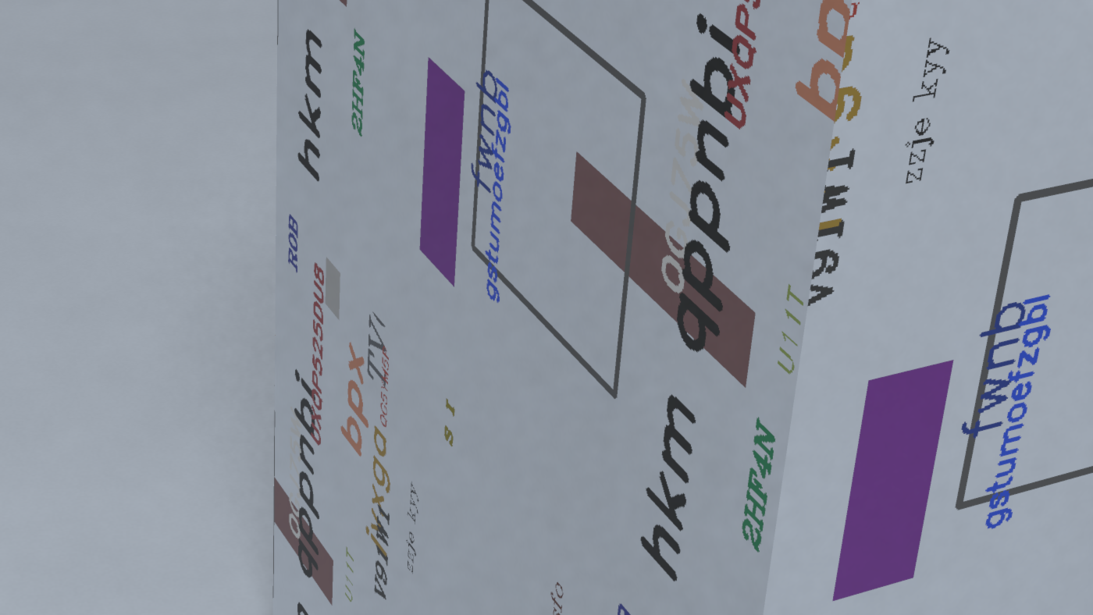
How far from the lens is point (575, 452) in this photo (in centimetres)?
31.4

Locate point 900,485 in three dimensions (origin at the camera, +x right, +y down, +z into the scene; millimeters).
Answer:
(43, 21, 277)

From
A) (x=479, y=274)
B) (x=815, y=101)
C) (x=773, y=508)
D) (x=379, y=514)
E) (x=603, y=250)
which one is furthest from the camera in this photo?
(x=379, y=514)

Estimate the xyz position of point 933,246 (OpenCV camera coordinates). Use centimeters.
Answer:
(4.4, -0.7, 26.0)

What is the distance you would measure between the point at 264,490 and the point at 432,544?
0.14 meters

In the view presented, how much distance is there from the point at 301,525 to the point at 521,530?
9.8cm

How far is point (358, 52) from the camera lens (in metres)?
0.36

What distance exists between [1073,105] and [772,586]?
67 mm

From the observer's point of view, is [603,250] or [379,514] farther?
[379,514]

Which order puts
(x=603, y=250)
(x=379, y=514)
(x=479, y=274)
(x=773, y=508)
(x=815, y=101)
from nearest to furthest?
(x=815, y=101), (x=773, y=508), (x=603, y=250), (x=479, y=274), (x=379, y=514)

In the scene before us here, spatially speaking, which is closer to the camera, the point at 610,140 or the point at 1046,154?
the point at 1046,154

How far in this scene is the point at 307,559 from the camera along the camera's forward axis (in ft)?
1.39

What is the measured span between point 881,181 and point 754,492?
4.4 centimetres

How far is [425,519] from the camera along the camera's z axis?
1.210 feet

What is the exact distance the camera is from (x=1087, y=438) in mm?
290

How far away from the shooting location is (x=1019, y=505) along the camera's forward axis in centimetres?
29.0

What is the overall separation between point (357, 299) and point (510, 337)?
0.06 meters

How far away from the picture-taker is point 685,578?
0.961 ft

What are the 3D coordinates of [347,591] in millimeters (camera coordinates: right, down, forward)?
(-35, 50, 408)

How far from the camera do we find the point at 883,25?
0.787ft

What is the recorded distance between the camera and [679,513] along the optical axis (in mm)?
291

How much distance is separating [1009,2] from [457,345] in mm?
122
